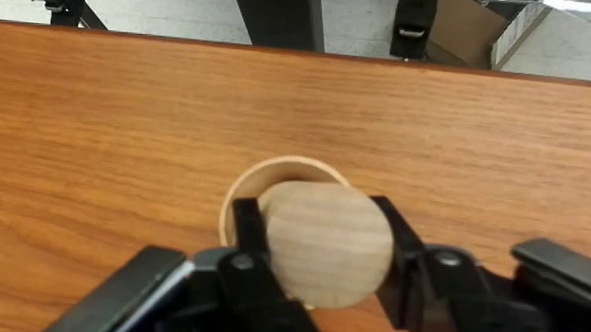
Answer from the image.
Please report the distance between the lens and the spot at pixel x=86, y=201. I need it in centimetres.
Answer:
The spot at pixel x=86, y=201 sits about 26.5 centimetres away.
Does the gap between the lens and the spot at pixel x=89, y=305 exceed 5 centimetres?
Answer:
yes
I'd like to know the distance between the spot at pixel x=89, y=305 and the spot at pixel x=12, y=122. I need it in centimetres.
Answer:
Roughly 21.2 centimetres in a straight line.
